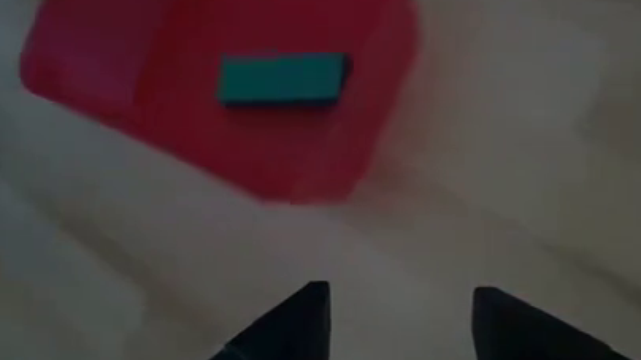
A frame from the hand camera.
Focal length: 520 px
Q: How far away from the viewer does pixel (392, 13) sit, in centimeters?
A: around 22.1 cm
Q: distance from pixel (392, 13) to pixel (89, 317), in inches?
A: around 10.2 in
